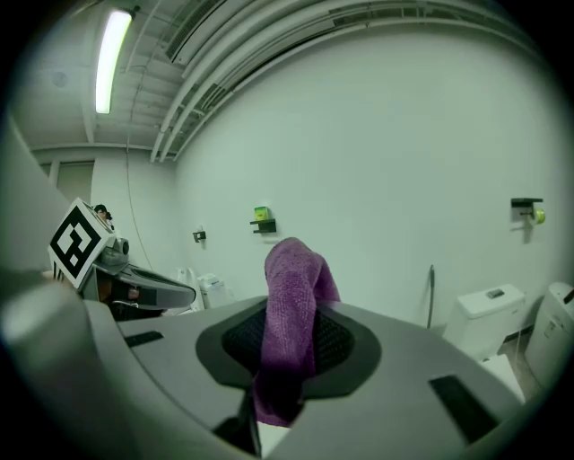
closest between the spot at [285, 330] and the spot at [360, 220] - The spot at [285, 330].
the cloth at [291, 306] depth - 7.5 cm.
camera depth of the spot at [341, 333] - 6.0 cm.
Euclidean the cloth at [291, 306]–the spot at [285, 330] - 1.5 cm.
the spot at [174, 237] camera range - 206.3 cm.
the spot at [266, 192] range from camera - 101.4 cm.
